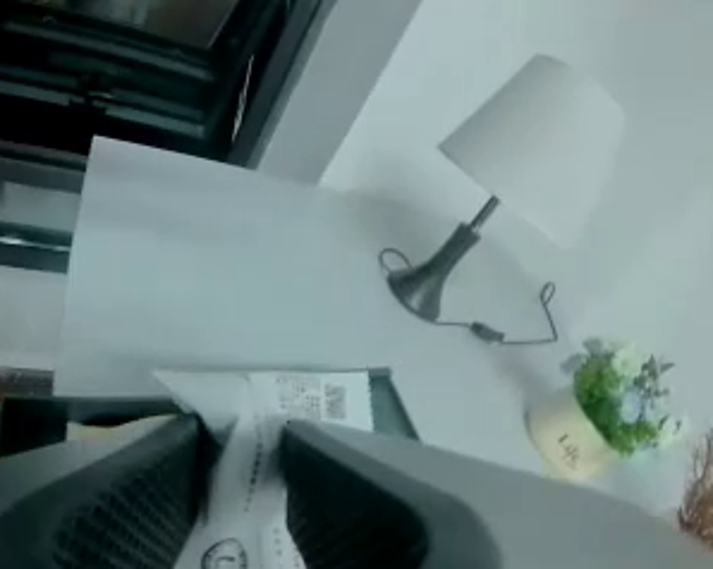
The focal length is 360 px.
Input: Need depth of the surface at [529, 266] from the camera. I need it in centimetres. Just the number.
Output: 98.0
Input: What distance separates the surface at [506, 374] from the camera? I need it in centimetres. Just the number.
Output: 56.5
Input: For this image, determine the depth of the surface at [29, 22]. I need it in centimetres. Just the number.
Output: 65.6
